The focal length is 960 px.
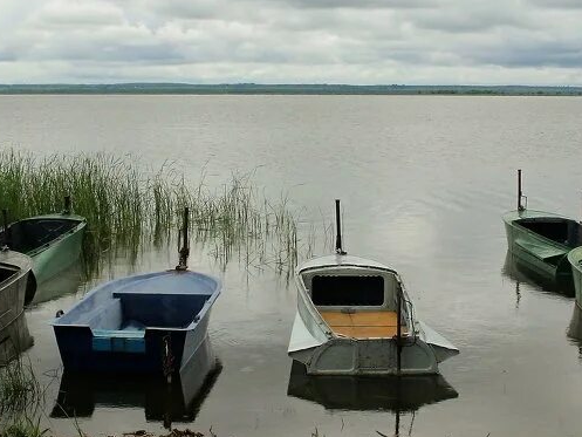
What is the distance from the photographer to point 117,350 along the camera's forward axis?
13036 mm

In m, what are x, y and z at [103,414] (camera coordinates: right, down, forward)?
(-2.38, 2.48, 12.26)

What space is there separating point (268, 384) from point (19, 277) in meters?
4.86

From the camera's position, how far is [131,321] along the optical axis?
1550 cm

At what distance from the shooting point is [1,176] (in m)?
24.2

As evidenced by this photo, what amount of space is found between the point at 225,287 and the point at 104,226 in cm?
614

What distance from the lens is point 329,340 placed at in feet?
42.6

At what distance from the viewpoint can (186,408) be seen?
12.5 meters

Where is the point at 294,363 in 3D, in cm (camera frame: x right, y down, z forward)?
(5, 216, 1434)

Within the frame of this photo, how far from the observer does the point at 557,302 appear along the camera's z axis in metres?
19.3

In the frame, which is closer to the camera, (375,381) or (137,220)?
(375,381)

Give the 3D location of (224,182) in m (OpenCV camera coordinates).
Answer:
(-2.70, -1.46, 38.94)

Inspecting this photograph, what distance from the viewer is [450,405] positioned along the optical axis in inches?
492

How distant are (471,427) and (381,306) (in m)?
4.53

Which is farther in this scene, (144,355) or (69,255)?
(69,255)

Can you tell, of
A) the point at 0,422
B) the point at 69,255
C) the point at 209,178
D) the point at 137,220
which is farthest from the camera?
the point at 209,178

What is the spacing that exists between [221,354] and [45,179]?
11923mm

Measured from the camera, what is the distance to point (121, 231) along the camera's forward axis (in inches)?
987

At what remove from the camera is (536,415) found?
1222 centimetres

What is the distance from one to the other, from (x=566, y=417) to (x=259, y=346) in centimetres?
525

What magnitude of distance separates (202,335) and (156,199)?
12511 mm

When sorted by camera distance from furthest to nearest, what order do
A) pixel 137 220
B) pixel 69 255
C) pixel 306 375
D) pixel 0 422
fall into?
pixel 137 220
pixel 69 255
pixel 306 375
pixel 0 422
